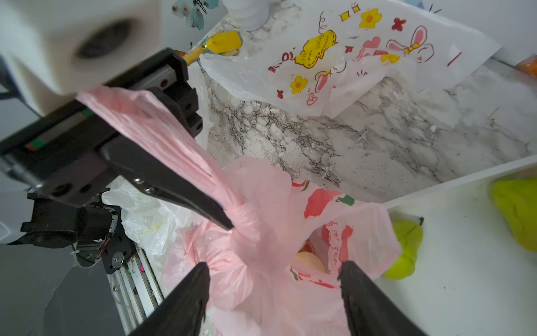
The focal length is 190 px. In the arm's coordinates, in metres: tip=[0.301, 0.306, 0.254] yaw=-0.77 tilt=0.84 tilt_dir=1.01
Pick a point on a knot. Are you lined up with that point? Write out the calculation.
Knot: at (247, 220)
Where the gripper would land if lowered straight down: (303, 250)
Gap right in the picture ≈ -0.014 m
Gap up in the picture ≈ 0.024 m
Picture right, in the arm's axes = (cos(yaw), sin(yaw)) = (cos(-0.77), sin(-0.77)) = (0.718, -0.696)
Picture up, in the arm's axes = (-sin(yaw), cos(yaw)) = (0.696, 0.718)
Move = gap right × picture right + gap up × picture up = -0.014 × (0.718, -0.696) + 0.024 × (0.696, 0.718) = (0.007, 0.027) m
New position = tip + move = (0.301, 0.306) + (0.007, 0.027) = (0.308, 0.333) m
Length of the move = √(0.007² + 0.027²) = 0.028 m
Lined up (within 0.02 m)? 0.028 ≥ 0.02, so no
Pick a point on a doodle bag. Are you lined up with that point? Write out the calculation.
Doodle bag: at (348, 58)
Where the gripper would land if lowered straight down: (303, 250)
Gap right in the picture ≈ 0.095 m
Gap up in the picture ≈ 0.283 m
Picture right, in the arm's axes = (cos(yaw), sin(yaw)) = (cos(-0.77), sin(-0.77)) = (0.718, -0.696)
Picture up, in the arm's axes = (-sin(yaw), cos(yaw)) = (0.696, 0.718)
Move = gap right × picture right + gap up × picture up = 0.095 × (0.718, -0.696) + 0.283 × (0.696, 0.718) = (0.265, 0.137) m
New position = tip + move = (0.301, 0.306) + (0.265, 0.137) = (0.566, 0.443) m
Length of the move = √(0.265² + 0.137²) = 0.298 m
Lined up (within 0.02 m)? 0.298 ≥ 0.02, so no
